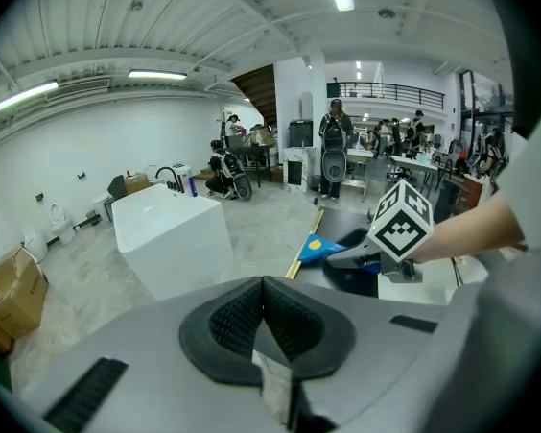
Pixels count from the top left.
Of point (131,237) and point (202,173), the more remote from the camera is point (202,173).
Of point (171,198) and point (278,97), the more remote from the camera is point (278,97).
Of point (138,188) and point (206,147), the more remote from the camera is point (206,147).
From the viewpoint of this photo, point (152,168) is 2.77 m away.
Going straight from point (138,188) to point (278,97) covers 3.53 m.
